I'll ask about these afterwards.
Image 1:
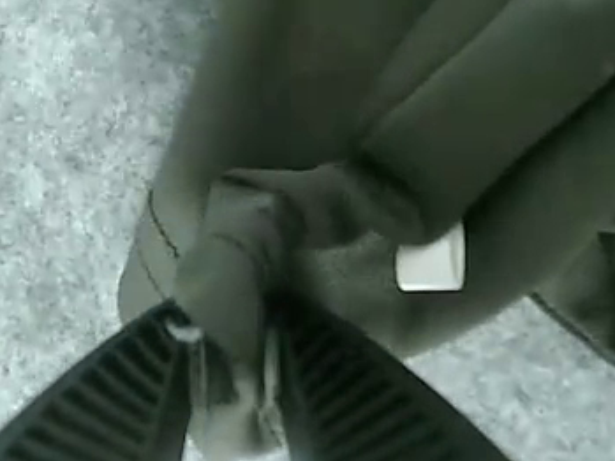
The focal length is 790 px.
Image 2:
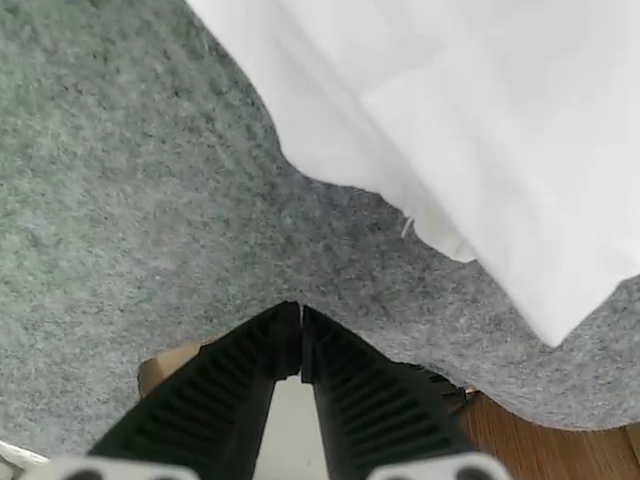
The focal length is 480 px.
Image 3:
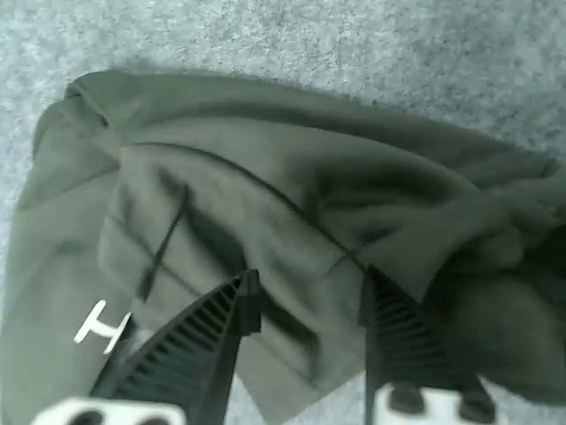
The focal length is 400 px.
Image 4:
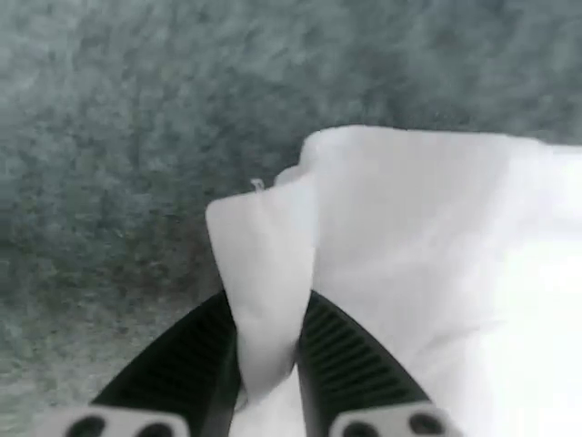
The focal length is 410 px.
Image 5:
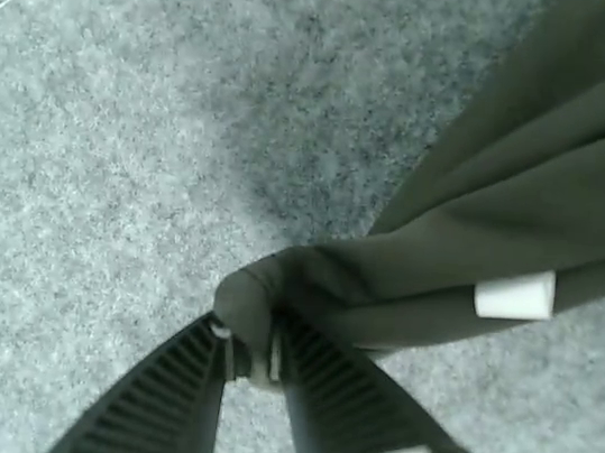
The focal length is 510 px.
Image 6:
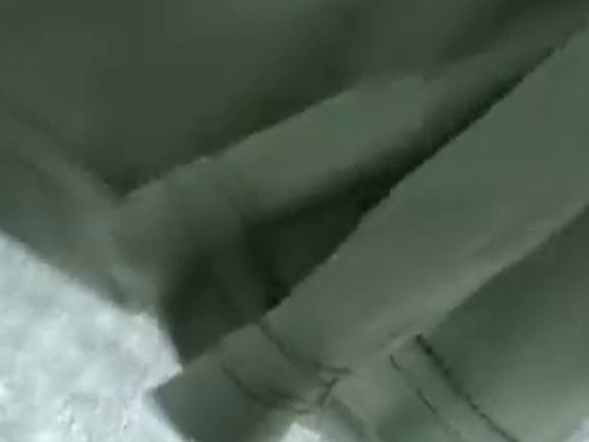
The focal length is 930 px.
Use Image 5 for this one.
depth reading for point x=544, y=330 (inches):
5.9
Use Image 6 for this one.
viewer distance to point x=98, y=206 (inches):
6.2
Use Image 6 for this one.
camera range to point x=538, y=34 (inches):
5.8
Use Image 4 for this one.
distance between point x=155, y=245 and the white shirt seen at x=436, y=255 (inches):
3.4
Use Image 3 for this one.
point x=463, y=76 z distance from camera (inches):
5.8
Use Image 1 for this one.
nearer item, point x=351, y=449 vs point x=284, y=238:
point x=351, y=449
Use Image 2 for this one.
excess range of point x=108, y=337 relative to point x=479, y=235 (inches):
5.9
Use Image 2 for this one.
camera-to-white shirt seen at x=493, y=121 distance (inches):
3.4
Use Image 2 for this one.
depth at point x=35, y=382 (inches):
10.7
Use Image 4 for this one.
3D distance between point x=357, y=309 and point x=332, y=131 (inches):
2.3
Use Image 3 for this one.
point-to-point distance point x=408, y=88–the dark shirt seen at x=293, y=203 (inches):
2.5
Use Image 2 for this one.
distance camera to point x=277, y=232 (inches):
7.3
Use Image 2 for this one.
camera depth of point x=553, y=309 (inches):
4.1
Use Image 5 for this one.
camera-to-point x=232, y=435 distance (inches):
6.9
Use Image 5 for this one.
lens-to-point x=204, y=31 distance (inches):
5.6
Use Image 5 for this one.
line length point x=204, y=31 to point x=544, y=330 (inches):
5.1
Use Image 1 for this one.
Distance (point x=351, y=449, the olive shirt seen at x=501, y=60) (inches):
2.6
